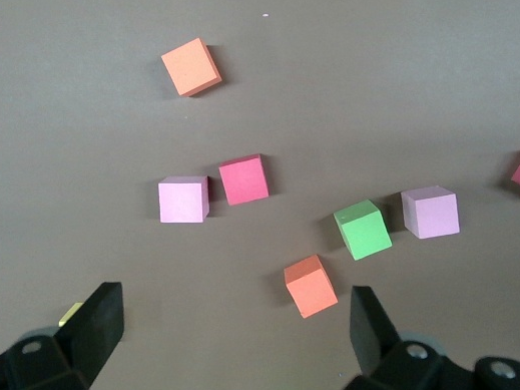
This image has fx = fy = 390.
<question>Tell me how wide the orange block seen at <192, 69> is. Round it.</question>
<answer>approx. 6 centimetres</answer>
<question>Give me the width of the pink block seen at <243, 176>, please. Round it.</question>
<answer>approx. 6 centimetres</answer>
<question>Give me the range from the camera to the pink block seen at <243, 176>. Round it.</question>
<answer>approx. 56 centimetres</answer>
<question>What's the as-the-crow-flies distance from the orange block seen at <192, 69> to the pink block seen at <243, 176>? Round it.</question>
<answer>approx. 17 centimetres</answer>
